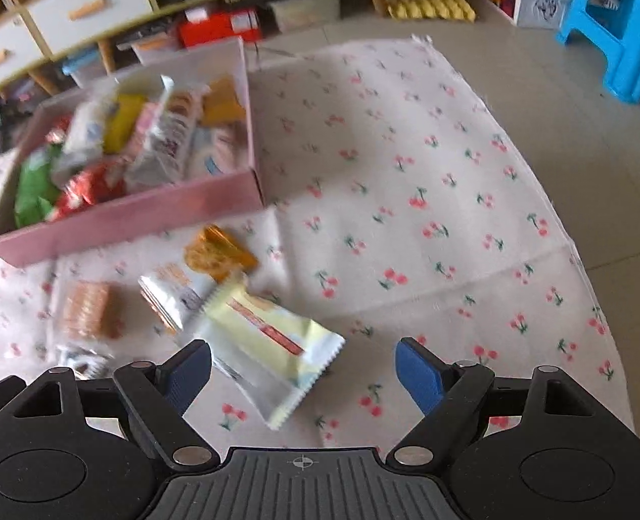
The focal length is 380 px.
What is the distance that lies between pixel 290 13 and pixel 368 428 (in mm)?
1096

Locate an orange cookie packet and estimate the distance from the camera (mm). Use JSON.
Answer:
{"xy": [220, 252], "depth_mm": 245}

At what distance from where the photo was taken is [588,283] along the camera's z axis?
0.20 m

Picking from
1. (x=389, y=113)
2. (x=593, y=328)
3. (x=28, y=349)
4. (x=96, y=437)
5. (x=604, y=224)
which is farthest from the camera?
(x=604, y=224)

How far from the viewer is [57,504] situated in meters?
0.04

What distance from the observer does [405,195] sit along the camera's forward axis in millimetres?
262

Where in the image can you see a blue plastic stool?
(632,17)

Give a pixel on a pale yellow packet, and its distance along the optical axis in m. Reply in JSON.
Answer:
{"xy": [273, 336], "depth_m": 0.209}

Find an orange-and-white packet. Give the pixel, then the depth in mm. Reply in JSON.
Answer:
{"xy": [182, 295], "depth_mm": 230}

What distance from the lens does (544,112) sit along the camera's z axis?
73.8cm

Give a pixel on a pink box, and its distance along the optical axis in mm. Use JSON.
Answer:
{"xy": [136, 220], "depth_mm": 249}

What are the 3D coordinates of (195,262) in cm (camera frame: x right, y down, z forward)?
(-8.2, 0.1, 24.0)

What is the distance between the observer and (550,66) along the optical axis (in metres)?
0.83

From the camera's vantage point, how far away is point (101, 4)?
72.5 centimetres

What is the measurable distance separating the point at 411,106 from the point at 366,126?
0.04 meters

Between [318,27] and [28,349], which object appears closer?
[28,349]

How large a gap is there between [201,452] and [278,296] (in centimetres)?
17.8

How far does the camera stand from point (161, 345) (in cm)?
22.5

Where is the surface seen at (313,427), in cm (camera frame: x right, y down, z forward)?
(-0.3, 9.2, 19.4)

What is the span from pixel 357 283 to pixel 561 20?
4.348 ft

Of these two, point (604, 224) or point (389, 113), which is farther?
point (604, 224)

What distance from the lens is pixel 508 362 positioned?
19.6 centimetres
